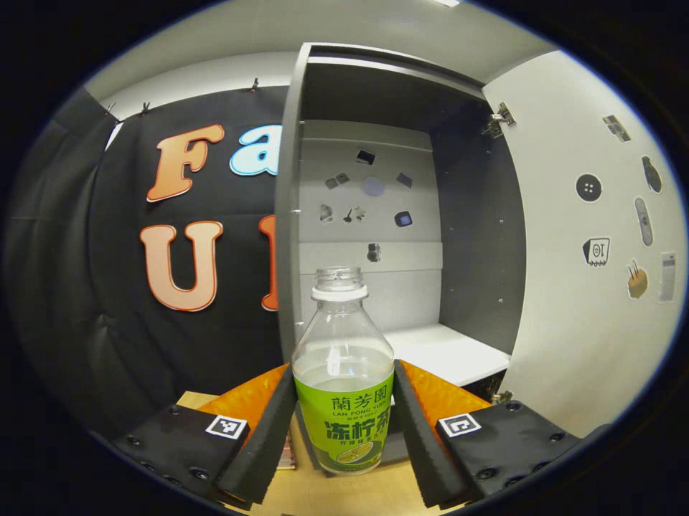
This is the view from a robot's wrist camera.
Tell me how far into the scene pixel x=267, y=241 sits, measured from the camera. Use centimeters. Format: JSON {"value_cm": 62.0}
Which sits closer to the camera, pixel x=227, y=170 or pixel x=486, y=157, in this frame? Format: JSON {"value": "pixel x=486, y=157"}
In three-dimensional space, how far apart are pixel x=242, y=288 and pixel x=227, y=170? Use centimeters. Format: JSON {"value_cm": 42.8}
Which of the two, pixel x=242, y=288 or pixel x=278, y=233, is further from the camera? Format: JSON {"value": "pixel x=242, y=288"}
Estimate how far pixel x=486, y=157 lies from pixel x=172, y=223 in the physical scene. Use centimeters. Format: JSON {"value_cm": 86.0}
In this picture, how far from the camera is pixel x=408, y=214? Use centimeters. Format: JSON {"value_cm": 53.8}
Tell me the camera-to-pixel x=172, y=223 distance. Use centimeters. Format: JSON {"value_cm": 57.2}
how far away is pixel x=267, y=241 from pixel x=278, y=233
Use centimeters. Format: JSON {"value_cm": 44.4}
